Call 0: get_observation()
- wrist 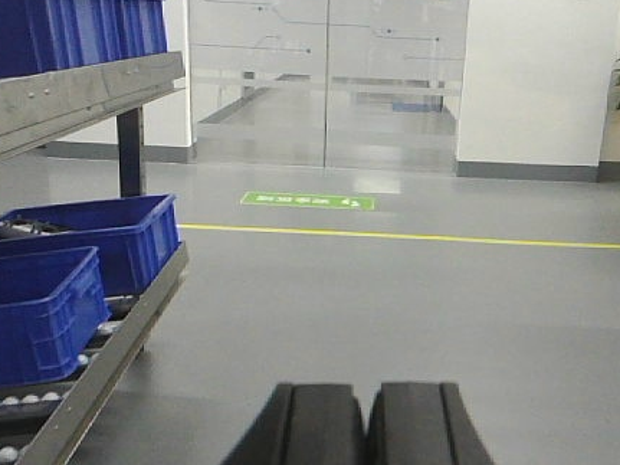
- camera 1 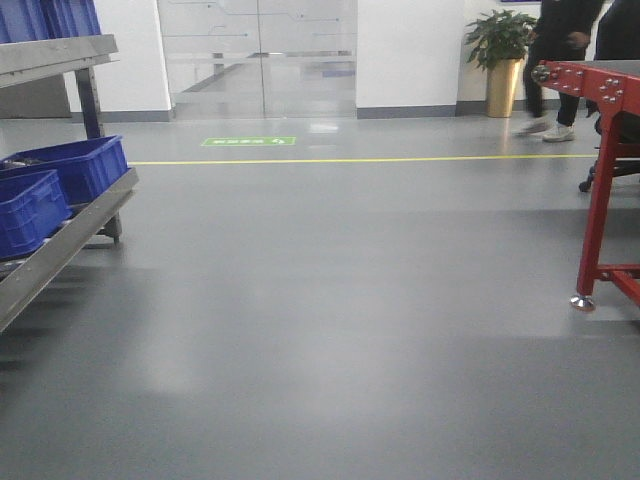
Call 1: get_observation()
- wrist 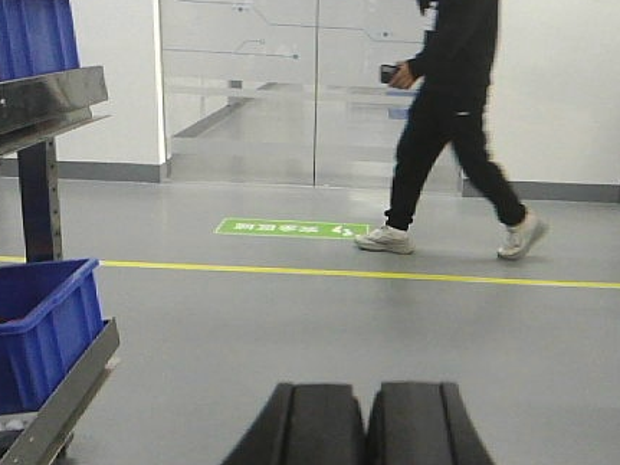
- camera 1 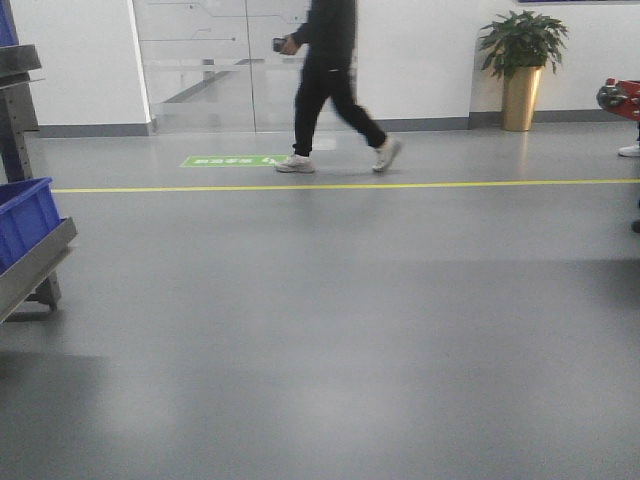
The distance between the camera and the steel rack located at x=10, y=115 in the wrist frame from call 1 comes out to 1.04 metres.
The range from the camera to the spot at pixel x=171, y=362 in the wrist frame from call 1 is 2.16 metres.
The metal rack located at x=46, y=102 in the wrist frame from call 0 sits 1.10 metres from the camera.
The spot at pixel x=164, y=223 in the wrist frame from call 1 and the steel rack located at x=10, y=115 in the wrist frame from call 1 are 2.51 metres apart.
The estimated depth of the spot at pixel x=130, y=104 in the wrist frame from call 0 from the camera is 1.51 metres.
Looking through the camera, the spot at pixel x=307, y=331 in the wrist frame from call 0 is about 2.35 metres away.
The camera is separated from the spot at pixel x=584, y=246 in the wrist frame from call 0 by 3.24 metres.
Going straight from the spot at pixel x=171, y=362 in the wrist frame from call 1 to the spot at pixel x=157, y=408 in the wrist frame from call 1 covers 0.26 metres.
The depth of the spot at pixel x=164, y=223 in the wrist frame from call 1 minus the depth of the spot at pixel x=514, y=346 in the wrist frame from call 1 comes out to 1.27 metres.
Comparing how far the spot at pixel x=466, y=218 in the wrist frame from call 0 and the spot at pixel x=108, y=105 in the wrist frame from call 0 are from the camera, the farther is the spot at pixel x=466, y=218 in the wrist frame from call 0.
